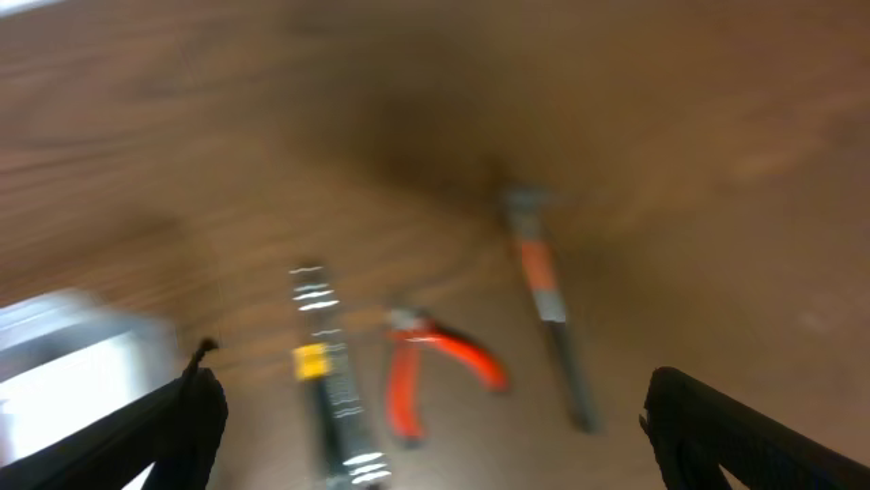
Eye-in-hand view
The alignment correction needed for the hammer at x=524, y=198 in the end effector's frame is 72 mm to the right and 42 mm down.
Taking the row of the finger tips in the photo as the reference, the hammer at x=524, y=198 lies above it.
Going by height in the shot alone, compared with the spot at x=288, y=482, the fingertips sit higher.
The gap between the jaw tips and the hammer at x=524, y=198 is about 275 mm.
